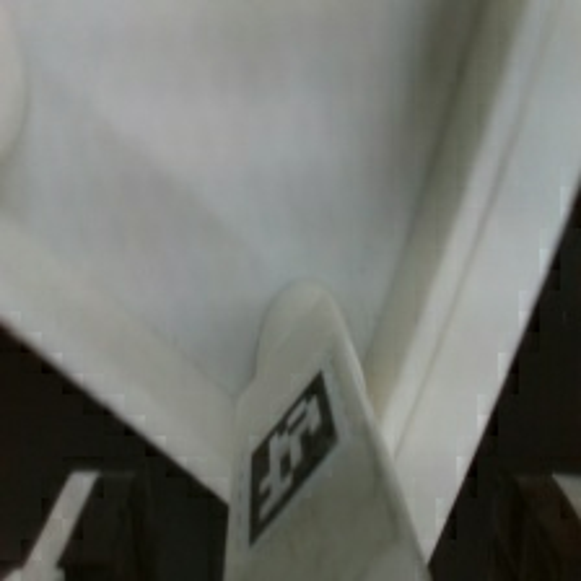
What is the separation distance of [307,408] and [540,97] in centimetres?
8.1

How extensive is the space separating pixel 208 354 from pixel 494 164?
9.4cm

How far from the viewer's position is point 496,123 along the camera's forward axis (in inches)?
4.39

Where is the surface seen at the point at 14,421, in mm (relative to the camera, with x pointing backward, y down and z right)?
(-141, 26, -97)

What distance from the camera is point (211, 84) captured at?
129 mm

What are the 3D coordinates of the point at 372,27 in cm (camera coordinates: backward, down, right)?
(-13.0, -4.6, 2.5)

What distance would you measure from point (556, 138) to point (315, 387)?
79mm

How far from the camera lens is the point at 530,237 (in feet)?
0.38

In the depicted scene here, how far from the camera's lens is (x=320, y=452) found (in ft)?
0.26

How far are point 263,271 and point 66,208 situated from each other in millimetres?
63

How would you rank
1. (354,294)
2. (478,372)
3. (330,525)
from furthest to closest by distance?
(354,294) → (478,372) → (330,525)

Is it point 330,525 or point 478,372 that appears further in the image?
point 478,372

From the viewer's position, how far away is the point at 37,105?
0.414ft

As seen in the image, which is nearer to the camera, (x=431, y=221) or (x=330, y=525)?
(x=330, y=525)

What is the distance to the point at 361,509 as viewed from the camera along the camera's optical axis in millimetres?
64

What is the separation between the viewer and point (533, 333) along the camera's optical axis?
15.0cm

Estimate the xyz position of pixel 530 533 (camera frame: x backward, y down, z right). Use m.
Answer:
(-0.073, 0.025, 0.042)

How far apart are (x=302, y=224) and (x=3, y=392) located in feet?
0.35

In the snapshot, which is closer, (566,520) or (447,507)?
(566,520)

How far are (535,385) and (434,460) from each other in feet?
0.18

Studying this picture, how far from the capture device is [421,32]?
132mm

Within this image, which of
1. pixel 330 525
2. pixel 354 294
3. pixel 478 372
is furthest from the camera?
pixel 354 294

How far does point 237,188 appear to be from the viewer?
5.28 inches
